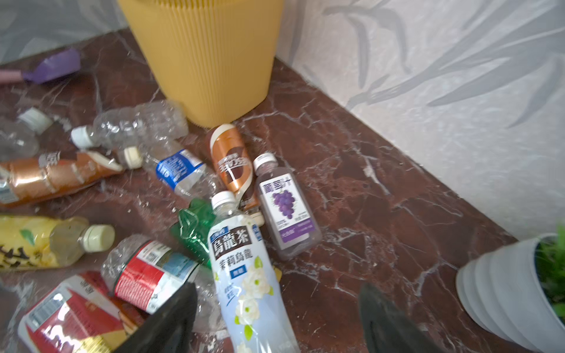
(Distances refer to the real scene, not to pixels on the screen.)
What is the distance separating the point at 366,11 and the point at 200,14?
0.313 m

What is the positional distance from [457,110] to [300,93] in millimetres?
301

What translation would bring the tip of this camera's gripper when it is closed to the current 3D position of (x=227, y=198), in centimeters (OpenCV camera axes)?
(-6.0, -2.5, 16.3)

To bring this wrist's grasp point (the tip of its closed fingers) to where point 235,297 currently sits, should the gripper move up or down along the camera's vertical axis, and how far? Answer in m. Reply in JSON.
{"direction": "down", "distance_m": 0.057}

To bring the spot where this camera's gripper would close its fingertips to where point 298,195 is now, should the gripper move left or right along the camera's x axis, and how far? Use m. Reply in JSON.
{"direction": "right", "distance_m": 0.038}

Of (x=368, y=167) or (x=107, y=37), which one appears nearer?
(x=368, y=167)

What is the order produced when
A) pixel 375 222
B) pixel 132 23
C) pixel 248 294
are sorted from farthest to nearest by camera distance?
pixel 375 222 → pixel 132 23 → pixel 248 294

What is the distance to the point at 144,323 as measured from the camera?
0.068 m

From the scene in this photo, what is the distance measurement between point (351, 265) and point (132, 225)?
1.116ft

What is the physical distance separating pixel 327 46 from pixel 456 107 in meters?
0.282

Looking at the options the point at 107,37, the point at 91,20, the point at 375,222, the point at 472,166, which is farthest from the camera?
the point at 91,20

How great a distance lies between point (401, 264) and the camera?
1.056 feet

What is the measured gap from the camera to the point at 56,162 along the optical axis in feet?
0.888

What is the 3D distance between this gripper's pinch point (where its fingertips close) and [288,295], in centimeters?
21.7

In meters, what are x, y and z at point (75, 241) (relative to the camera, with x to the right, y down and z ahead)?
(-0.245, 0.073, 0.243)

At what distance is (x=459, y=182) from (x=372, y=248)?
0.833 ft

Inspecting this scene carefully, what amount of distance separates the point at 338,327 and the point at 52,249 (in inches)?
14.34

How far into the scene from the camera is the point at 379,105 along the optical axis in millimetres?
444

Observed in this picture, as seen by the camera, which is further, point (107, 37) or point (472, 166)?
point (107, 37)

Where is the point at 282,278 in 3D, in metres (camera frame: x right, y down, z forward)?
(0.011, 0.139, 0.292)

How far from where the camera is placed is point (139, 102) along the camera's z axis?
40.7 centimetres

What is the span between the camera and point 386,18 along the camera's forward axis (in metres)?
0.355

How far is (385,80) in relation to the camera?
409 millimetres

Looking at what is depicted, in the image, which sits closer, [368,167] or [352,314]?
[352,314]

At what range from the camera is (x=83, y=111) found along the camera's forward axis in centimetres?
38.1

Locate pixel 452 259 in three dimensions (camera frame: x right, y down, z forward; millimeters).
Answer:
(302, 129, 336)

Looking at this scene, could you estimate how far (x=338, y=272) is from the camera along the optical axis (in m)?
0.305
